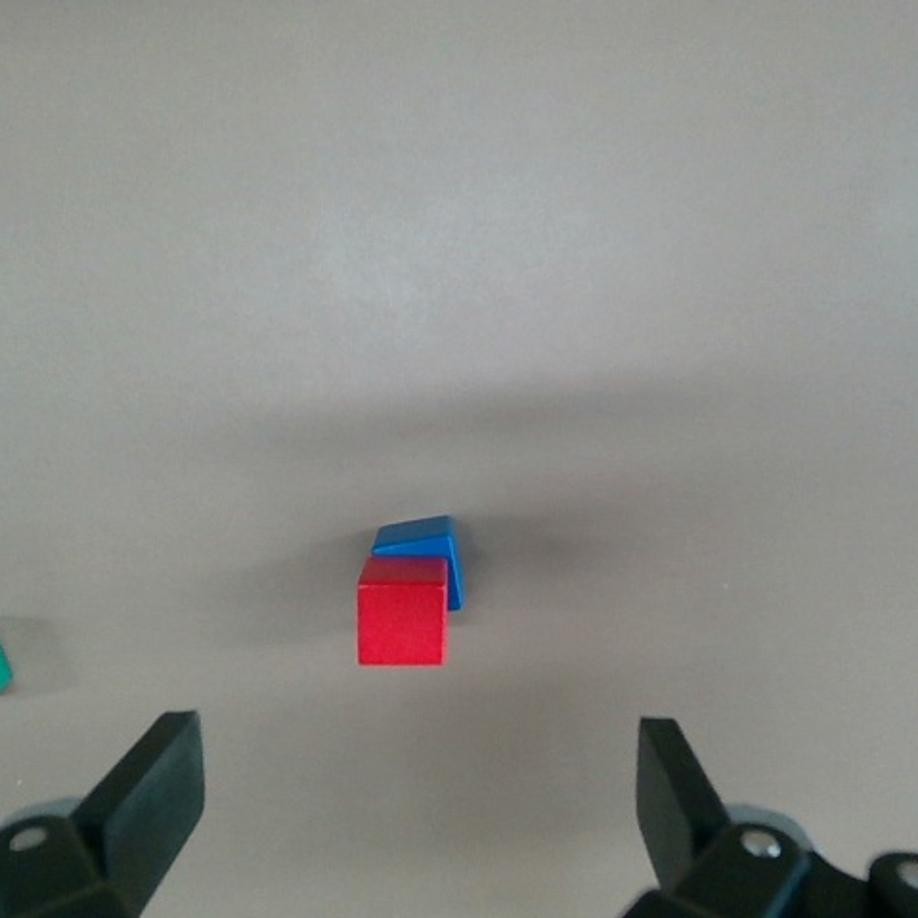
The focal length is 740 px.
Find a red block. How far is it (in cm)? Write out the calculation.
Location: (400, 591)
Opposite edges: (402, 557), (402, 664)
Size in pixels = 664 − 557 = 107 px
Real size ≈ 6.2 cm
Depth = focal length × real size / size in pixels = 740 × 6.2 / 107 = 42.9 cm
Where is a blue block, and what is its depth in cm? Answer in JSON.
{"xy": [429, 536], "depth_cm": 45.9}
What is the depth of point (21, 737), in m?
0.519
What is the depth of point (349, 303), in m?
0.473
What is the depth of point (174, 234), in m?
0.461
